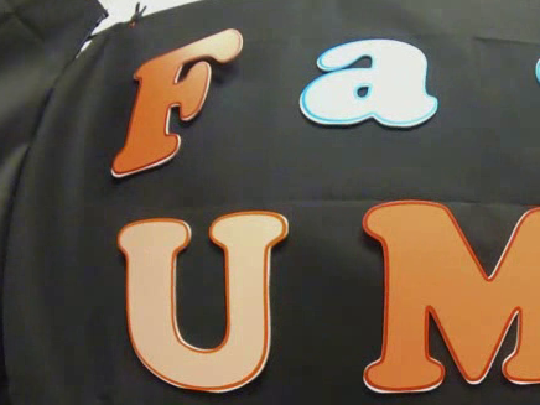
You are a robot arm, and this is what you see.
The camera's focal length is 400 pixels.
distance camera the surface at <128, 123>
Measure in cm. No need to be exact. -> about 79 centimetres
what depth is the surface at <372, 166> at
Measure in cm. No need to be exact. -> about 62 centimetres
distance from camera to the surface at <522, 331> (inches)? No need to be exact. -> about 18 inches
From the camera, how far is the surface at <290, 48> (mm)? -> about 746 millimetres
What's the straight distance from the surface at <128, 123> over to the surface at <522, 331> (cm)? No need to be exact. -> about 86 centimetres
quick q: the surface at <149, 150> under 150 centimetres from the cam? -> yep
